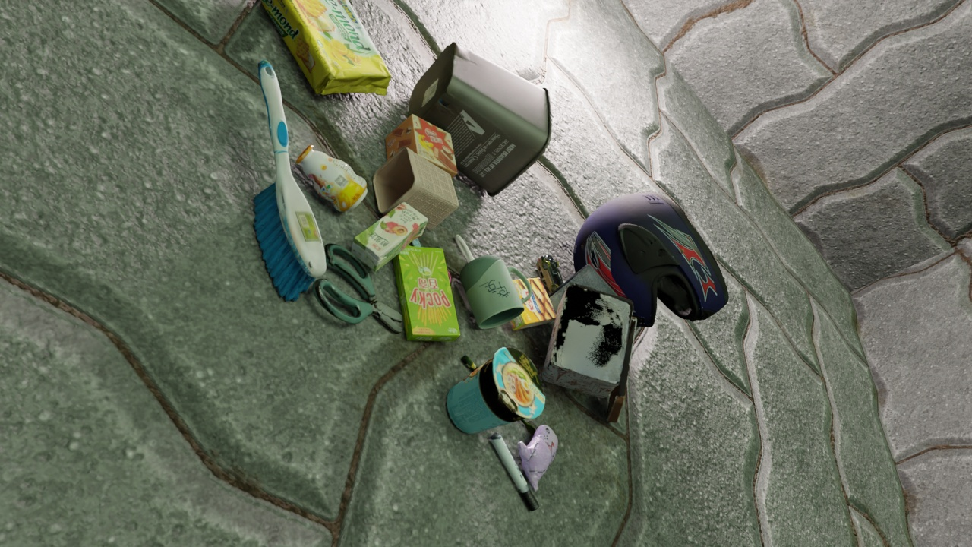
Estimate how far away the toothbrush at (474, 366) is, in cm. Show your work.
Edge pixels: (461, 355), (534, 430)
Actual size across the view ~ 17.0 cm
Size in pixels = sqrt((534 - 461)**2 + (430 - 355)**2) = 105 px
Focal length ~ 700 px
Distance from the camera = focal length * actual size / size in pixels = 700 * 17.0 / 105 = 113.3 cm
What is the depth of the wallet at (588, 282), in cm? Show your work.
Edge pixels: (551, 303), (611, 287)
Actual size across the view ~ 12.2 cm
Size in pixels = sqrt((611 - 551)**2 + (303 - 287)**2) = 62 px
Distance from the camera = focal length * actual size / size in pixels = 700 * 12.2 / 62 = 137.7 cm
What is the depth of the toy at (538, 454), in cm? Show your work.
Edge pixels: (552, 430), (527, 480)
Actual size across the view ~ 9.1 cm
Size in pixels = sqrt((552 - 527)**2 + (480 - 430)**2) = 56 px
Distance from the camera = focal length * actual size / size in pixels = 700 * 9.1 / 56 = 113.8 cm
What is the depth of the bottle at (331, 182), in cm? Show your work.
Edge pixels: (302, 152), (359, 203)
Actual size across the view ~ 11.6 cm
Size in pixels = sqrt((359 - 302)**2 + (203 - 152)**2) = 76 px
Distance from the camera = focal length * actual size / size in pixels = 700 * 11.6 / 76 = 106.8 cm
